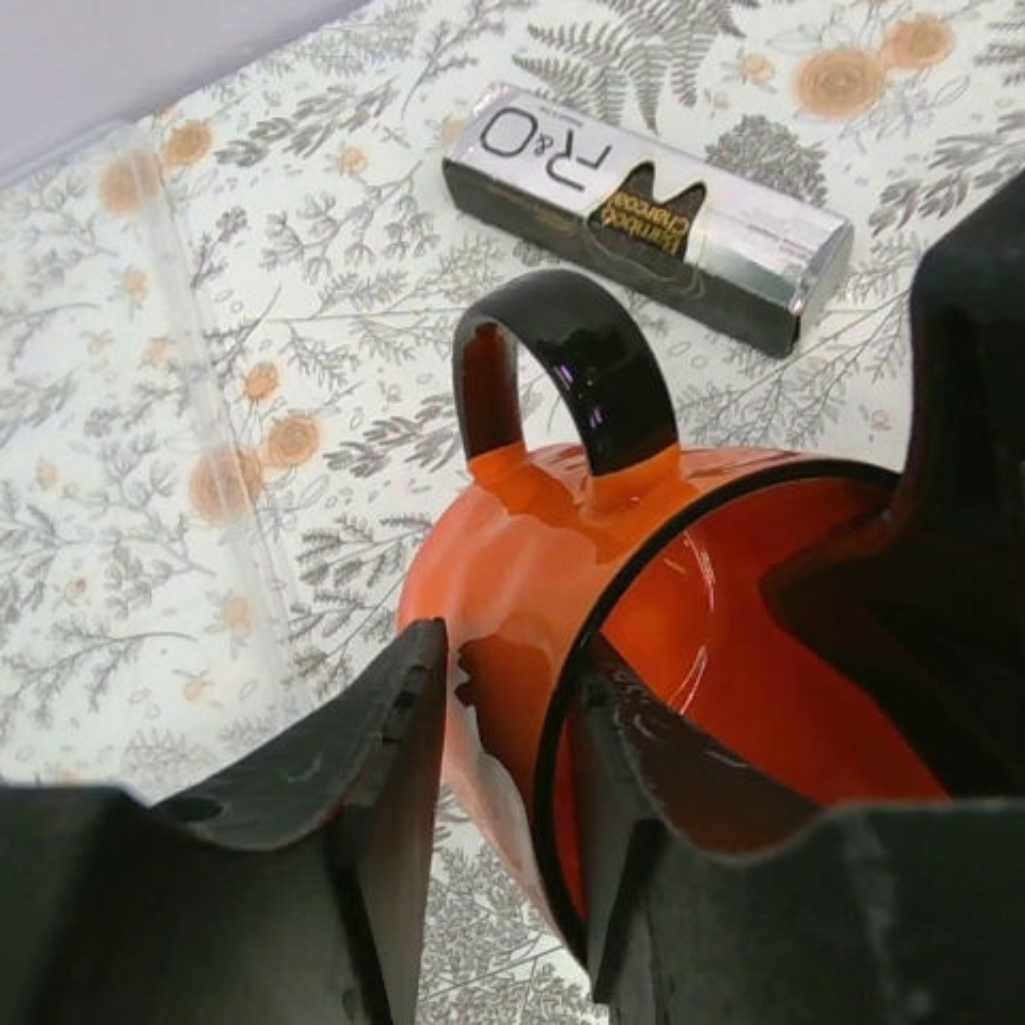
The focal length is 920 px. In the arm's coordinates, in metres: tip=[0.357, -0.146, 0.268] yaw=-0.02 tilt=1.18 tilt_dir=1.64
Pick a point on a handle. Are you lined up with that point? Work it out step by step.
Handle: pixel (552, 314)
Where the gripper would land if lowered vertically: (501, 637)
Error right in the picture ~ 0.015 m
Error up in the picture ~ 0.037 m
Picture right, in the arm's axes = (cos(yaw), sin(yaw)) = (cos(-0.02), sin(-0.02)) = (1.000, -0.020)
Picture up, in the arm's axes = (-sin(yaw), cos(yaw)) = (0.020, 1.000)
Move = error right * picture right + error up * picture up = 0.015 * (1.000, -0.020) + 0.037 * (0.020, 1.000) = (0.016, 0.037) m
New position = tip + move = (0.357, -0.146) + (0.016, 0.037) = (0.373, -0.109) m
Length of the move = sqrt(0.016**2 + 0.037**2) = 0.040 m
Lined up (within 0.02 m)? 0.040 >= 0.02, so no
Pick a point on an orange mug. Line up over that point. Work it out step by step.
Orange mug: pixel (620, 534)
Where the gripper would land if lowered vertically: (501, 637)
Error right in the picture ~ 0.023 m
Error up in the picture ~ 0.009 m
Picture right, in the arm's axes = (cos(yaw), sin(yaw)) = (cos(-0.02), sin(-0.02)) = (1.000, -0.020)
Picture up, in the arm's axes = (-sin(yaw), cos(yaw)) = (0.020, 1.000)
Move = error right * picture right + error up * picture up = 0.023 * (1.000, -0.020) + 0.009 * (0.020, 1.000) = (0.023, 0.009) m
New position = tip + move = (0.357, -0.146) + (0.023, 0.009) = (0.380, -0.137) m
Length of the move = sqrt(0.023**2 + 0.009**2) = 0.025 m
Already lined up (within 0.02 m)? 0.025 >= 0.02, so no
